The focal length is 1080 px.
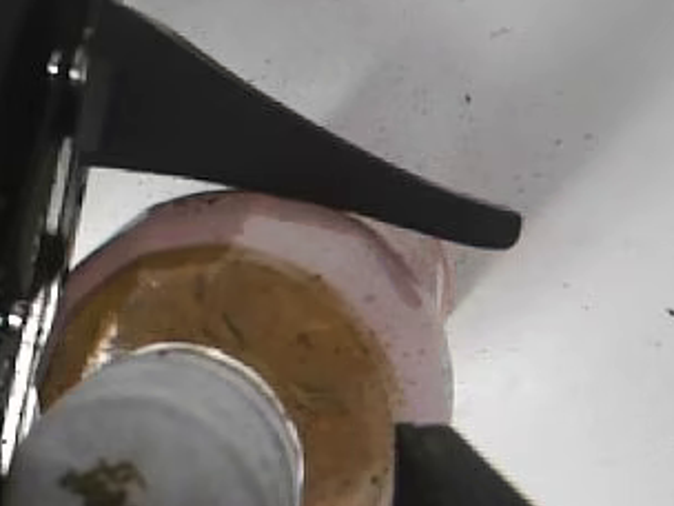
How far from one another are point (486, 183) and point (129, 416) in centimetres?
21.4

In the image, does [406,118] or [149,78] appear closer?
[149,78]

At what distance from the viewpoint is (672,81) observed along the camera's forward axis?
0.301m

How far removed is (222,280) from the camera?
148mm

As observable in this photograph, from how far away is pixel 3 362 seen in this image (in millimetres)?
176

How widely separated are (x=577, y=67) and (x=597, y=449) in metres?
0.106

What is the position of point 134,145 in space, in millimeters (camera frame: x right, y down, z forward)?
(-31, -17, 166)

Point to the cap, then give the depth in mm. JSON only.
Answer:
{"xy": [149, 500], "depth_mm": 110}

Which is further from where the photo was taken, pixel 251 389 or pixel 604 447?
pixel 604 447

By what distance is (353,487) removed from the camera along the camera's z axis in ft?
0.490

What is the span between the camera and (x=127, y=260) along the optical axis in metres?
0.156

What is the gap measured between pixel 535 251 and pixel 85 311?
0.183 metres

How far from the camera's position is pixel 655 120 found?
0.303m

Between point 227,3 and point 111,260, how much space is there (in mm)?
172

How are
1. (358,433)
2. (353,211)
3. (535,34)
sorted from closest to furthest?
1. (358,433)
2. (353,211)
3. (535,34)

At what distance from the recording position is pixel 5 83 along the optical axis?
6.54 inches

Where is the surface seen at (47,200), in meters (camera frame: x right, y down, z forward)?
(-0.048, -0.009, 0.178)

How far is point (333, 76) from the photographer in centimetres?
31.3
